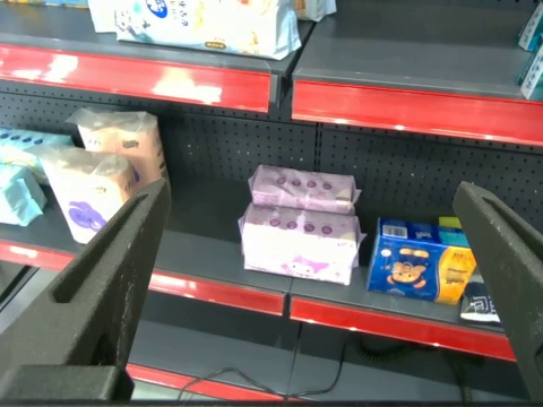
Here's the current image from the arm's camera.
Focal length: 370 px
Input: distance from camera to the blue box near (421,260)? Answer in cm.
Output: 59.2 centimeters
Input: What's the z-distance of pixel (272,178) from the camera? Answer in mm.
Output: 746 millimeters
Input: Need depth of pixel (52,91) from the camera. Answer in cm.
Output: 85.0 centimeters
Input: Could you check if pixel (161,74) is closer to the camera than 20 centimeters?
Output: No
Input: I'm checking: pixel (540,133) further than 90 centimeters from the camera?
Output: No
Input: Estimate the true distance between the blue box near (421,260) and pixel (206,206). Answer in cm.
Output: 45.6 centimeters
